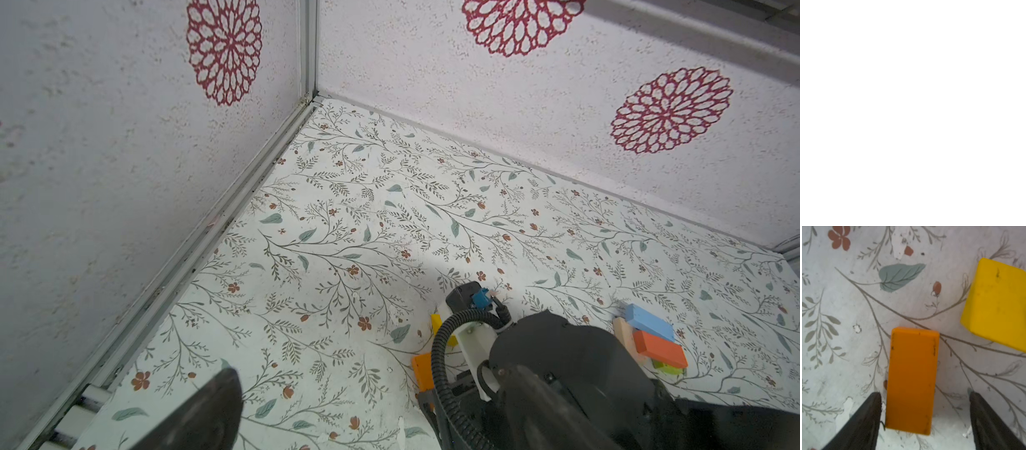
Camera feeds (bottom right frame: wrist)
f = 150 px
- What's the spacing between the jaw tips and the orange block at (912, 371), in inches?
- 1 in
